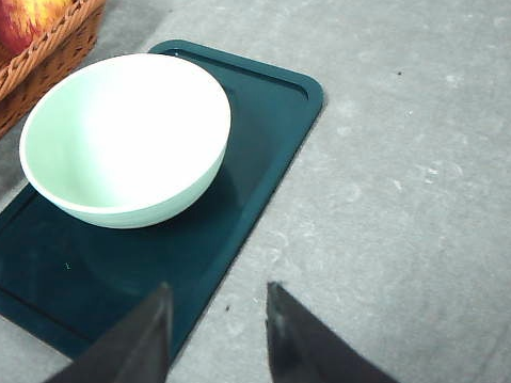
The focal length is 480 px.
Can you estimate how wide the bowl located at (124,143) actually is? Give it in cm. Best guess: 12.9 centimeters.
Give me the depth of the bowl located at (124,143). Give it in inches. Depth: 14.1 inches.
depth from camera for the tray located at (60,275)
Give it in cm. The depth is 31.5 centimeters.
